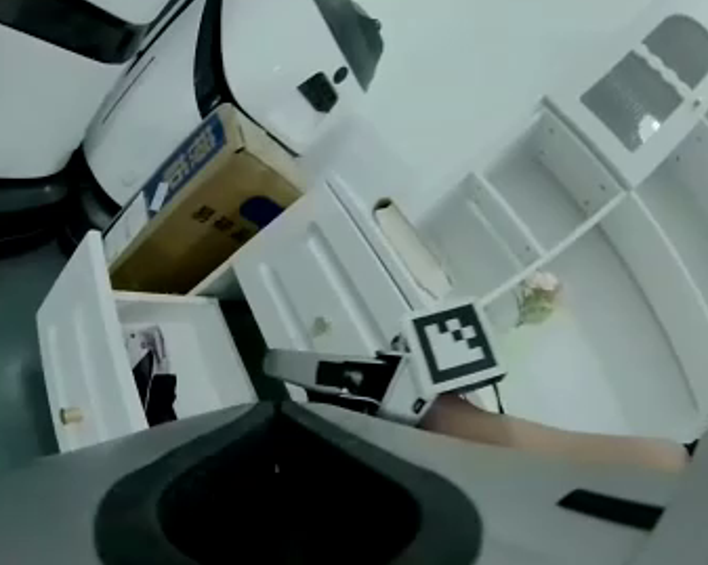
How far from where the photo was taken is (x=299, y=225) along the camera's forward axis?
50.4cm

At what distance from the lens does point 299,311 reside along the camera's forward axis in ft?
1.620

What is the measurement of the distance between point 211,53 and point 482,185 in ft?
2.464

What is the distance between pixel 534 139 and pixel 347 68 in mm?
570

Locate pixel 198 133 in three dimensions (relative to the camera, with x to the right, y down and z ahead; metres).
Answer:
(-0.302, -0.301, 0.540)

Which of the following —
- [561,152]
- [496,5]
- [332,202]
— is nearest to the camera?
[332,202]

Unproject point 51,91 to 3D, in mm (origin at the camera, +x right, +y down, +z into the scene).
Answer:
(-559, -366, 363)

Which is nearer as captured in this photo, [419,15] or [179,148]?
[179,148]

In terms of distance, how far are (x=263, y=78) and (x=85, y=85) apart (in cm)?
41.8

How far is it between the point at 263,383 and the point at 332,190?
40.9cm

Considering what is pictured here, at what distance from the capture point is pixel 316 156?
1.205 meters

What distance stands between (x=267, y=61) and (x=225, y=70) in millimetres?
106

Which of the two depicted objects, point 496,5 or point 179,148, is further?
point 496,5

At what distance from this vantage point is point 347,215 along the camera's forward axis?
1.572ft

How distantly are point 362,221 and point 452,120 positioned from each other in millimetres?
828

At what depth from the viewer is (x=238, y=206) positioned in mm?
597

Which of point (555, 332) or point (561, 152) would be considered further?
point (555, 332)

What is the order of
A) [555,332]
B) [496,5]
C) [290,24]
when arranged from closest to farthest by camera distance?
[290,24]
[555,332]
[496,5]

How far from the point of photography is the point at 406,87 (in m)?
1.111

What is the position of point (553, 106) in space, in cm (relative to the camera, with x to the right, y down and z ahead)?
(52.6, -42.5, 70.5)

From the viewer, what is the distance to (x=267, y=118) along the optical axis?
0.766 meters

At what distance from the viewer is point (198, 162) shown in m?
0.519

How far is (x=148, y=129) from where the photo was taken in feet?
2.074
